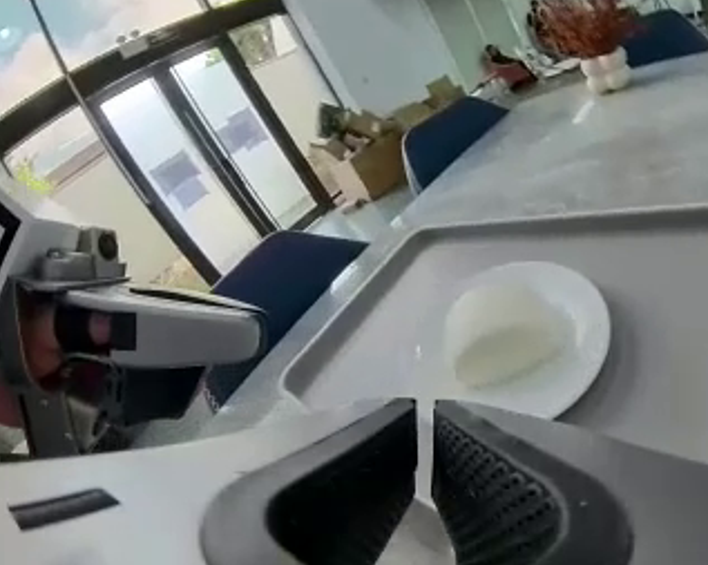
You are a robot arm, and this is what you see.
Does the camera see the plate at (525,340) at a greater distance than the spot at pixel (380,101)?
No
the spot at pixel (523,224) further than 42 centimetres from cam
No
